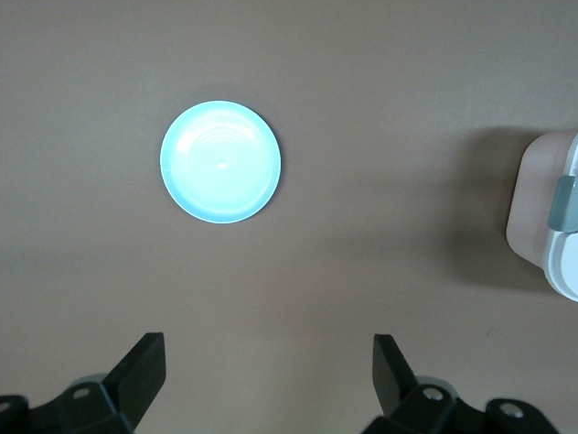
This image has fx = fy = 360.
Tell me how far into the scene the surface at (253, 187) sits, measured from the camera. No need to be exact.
roughly 56 centimeters
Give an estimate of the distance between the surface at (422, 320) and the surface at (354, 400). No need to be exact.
roughly 19 centimeters
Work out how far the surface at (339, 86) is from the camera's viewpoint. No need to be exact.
roughly 54 centimeters
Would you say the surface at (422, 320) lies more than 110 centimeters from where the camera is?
nope
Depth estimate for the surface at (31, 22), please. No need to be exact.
roughly 53 centimeters
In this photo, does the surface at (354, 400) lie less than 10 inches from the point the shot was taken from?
nope
